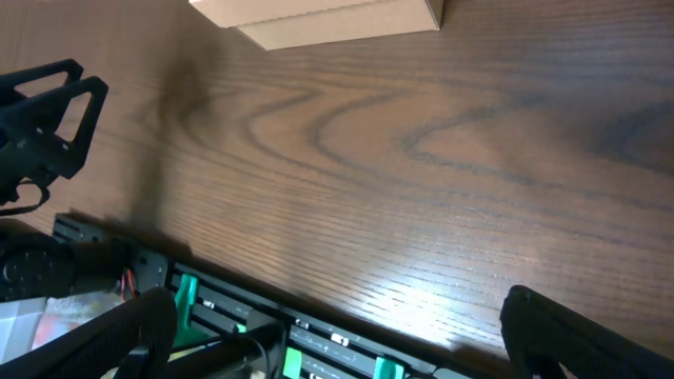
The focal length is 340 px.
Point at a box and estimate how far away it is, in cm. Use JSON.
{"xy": [284, 24], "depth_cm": 30.9}
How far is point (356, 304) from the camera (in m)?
0.30
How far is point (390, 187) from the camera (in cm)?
29.7
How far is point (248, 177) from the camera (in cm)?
37.8
